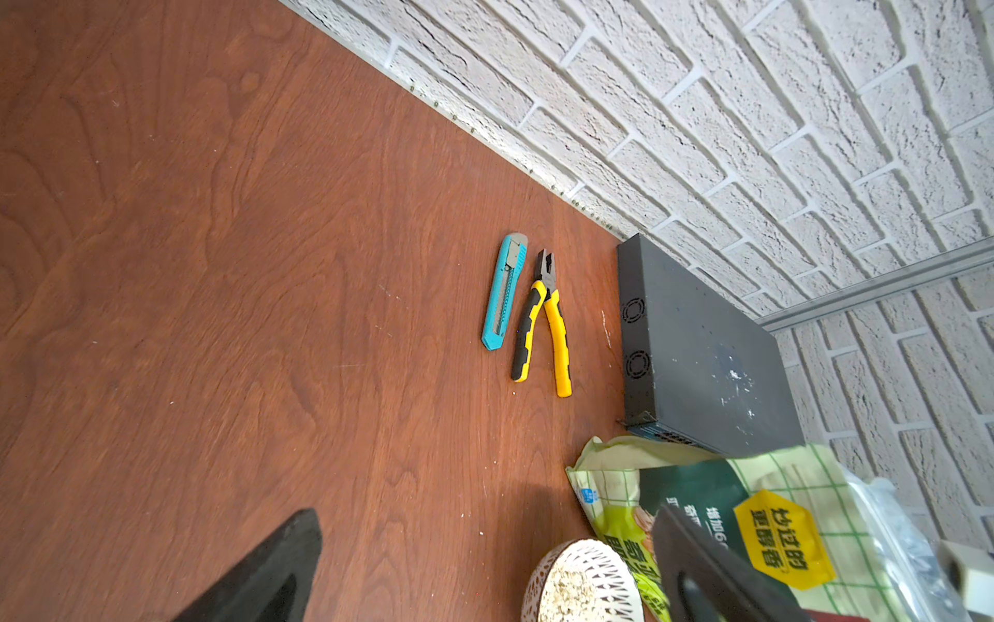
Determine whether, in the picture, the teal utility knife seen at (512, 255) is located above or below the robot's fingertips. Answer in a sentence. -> In the picture, the teal utility knife seen at (512, 255) is above the robot's fingertips.
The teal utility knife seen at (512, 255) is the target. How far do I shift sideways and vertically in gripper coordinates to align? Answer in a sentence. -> Move the gripper 2.7 cm to the right and 3.5 cm down.
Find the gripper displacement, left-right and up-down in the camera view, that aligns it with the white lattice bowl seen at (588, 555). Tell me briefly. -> 8.5 cm to the right and 21.5 cm down, roughly.
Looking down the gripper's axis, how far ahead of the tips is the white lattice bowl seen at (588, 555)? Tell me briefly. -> Looks like 11.9 cm.
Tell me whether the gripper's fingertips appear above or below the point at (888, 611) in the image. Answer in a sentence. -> In the image, the gripper's fingertips are above the point at (888, 611).
